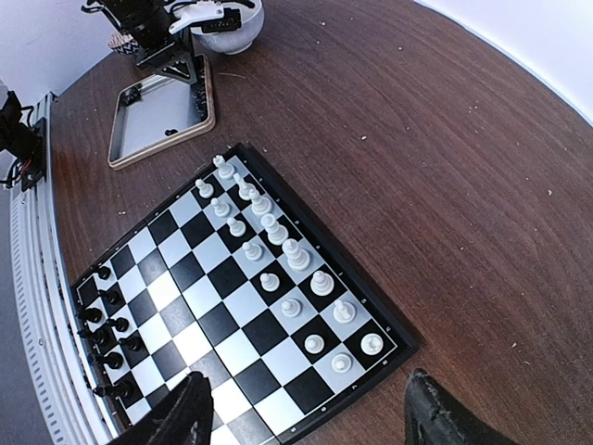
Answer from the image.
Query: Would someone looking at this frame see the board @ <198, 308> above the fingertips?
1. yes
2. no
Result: 1.
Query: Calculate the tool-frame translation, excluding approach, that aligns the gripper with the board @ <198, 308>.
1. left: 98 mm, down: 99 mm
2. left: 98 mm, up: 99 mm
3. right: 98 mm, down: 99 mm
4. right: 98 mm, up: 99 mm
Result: 1.
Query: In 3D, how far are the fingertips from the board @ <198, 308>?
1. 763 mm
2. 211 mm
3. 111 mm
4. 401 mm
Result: 2.
